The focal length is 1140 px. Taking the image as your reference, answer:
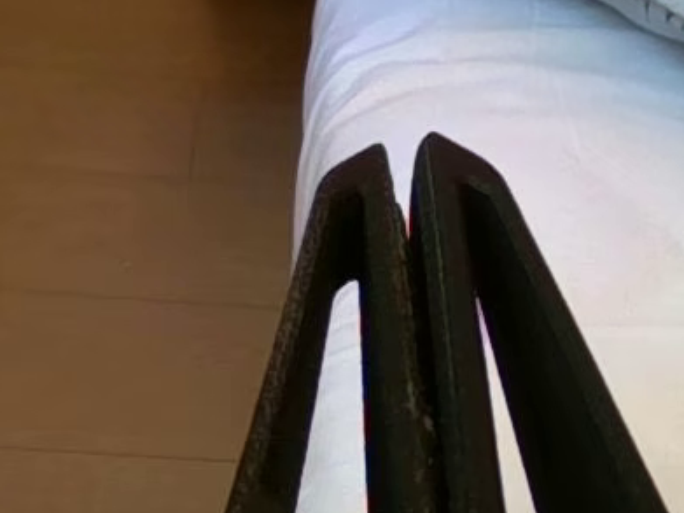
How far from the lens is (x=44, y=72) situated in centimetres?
148.1

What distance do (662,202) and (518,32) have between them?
140mm

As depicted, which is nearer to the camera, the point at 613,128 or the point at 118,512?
the point at 613,128

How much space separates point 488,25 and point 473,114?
0.249 ft

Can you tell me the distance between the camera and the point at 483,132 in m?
0.54

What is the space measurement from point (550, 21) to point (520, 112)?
78mm

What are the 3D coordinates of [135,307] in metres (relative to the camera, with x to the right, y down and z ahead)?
(-0.221, 0.053, 1.208)

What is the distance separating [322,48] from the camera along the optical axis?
66.0cm

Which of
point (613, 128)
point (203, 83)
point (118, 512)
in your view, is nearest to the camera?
point (613, 128)

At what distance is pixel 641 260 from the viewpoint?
1.570 feet

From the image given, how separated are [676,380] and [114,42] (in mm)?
1230

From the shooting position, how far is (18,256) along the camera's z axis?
1246 millimetres

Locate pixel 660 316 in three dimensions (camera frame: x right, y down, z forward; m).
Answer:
(0.127, 0.023, 0.457)

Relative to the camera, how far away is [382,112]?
1.883 ft

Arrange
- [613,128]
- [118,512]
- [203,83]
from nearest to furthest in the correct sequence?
[613,128]
[118,512]
[203,83]

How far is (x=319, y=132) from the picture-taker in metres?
0.60

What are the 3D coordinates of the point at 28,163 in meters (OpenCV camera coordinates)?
(-0.378, -0.113, 1.352)

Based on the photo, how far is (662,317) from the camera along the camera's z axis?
0.46 m

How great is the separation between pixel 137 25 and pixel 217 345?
0.59 metres

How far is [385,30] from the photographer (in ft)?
2.04

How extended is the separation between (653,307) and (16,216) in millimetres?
970
